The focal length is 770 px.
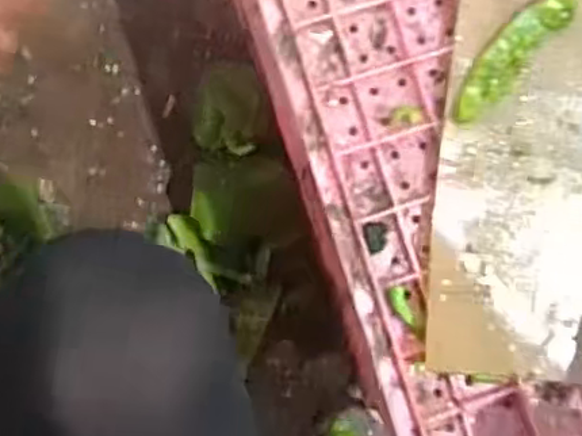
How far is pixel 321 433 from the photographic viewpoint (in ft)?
2.50

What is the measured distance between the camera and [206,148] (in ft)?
2.30

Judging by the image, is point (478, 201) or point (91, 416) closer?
point (91, 416)

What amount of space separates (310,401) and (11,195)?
340 millimetres

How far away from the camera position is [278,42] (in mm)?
483

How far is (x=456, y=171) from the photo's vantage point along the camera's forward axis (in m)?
0.48

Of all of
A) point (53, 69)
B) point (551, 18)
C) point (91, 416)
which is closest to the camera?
point (91, 416)

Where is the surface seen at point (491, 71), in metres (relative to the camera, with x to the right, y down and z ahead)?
(0.127, -0.093, 0.477)

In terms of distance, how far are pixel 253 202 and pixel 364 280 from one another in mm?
251

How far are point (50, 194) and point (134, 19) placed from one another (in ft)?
0.60

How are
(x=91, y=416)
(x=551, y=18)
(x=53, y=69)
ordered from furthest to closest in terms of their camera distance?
(x=53, y=69)
(x=551, y=18)
(x=91, y=416)

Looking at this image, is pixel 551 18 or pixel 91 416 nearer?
pixel 91 416

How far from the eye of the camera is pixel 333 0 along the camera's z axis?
485mm

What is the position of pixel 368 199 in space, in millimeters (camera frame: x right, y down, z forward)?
(49, -12, 484)

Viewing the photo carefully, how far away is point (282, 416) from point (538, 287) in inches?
13.64

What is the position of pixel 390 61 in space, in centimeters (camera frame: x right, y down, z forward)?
(6.4, -10.1, 48.8)

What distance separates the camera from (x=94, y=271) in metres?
0.31

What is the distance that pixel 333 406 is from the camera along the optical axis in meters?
0.76

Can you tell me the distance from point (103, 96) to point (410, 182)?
1.215 feet

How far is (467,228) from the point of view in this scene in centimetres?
48.1

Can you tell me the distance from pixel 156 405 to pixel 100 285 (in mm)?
51

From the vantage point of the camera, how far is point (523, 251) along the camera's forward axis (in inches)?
19.02

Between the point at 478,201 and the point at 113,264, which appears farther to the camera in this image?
the point at 478,201
